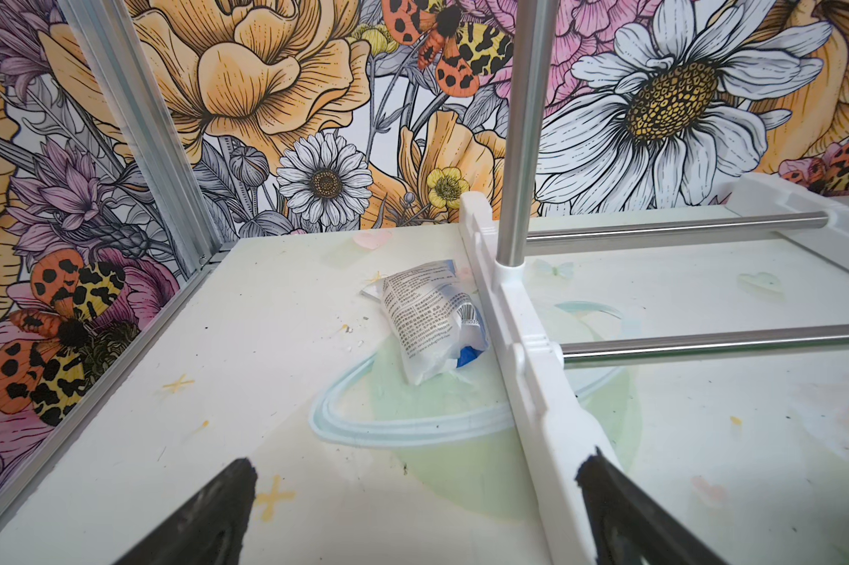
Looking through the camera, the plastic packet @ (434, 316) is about 26.8 cm away.
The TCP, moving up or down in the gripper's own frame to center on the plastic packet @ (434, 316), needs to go 5.1 cm down.
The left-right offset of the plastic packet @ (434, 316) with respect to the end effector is 0.9 cm to the right.
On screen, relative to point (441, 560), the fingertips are higher.
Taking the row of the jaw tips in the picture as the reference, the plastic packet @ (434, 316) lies above it.
